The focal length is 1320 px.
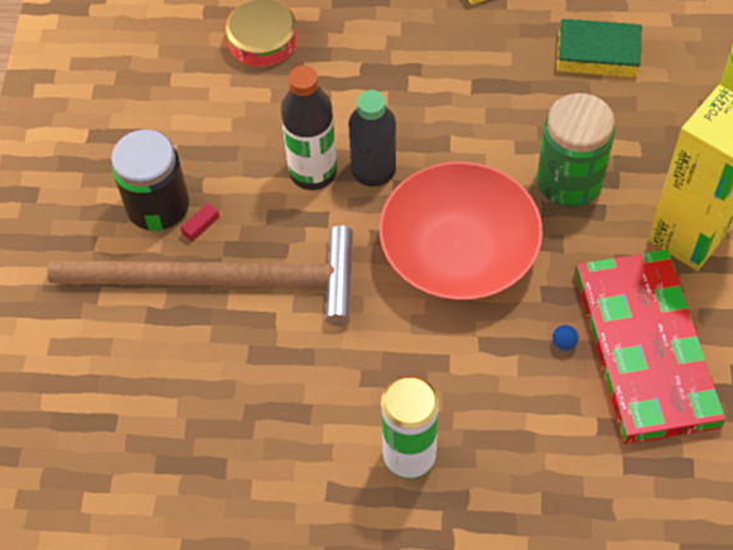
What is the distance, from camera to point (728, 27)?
1.602 meters

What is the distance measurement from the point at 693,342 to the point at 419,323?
0.929ft

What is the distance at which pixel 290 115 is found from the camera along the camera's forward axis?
1.394 m

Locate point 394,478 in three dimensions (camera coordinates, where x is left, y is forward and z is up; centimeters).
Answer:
(-2.8, 132.4, -20.4)

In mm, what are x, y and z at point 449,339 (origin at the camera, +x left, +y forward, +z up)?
(-88, 1400, -69)

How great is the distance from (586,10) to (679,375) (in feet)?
1.669

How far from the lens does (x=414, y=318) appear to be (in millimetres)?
1414

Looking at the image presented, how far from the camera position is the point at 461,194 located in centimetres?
147.3

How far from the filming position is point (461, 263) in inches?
56.78

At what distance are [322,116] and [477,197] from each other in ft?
0.667

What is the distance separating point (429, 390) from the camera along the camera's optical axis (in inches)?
48.19

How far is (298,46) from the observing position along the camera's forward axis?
160.7 cm

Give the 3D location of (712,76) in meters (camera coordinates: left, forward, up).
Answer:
(-0.407, 1.566, 0.234)

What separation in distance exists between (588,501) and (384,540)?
20.5 centimetres

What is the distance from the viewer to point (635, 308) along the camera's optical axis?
1387 millimetres

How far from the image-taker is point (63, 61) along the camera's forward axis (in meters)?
1.605
